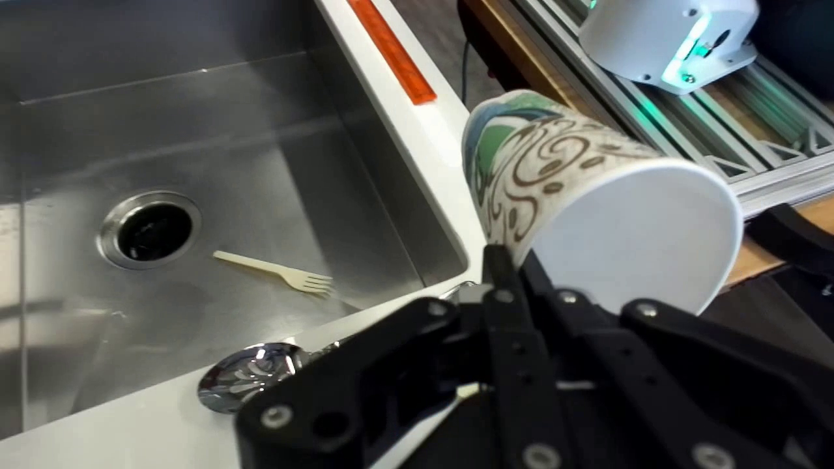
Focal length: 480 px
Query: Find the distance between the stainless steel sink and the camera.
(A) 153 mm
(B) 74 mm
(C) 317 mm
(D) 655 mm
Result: D
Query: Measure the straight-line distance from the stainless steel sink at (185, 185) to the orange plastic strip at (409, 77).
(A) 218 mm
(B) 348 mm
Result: B
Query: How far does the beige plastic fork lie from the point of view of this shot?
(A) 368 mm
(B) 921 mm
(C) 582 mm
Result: C
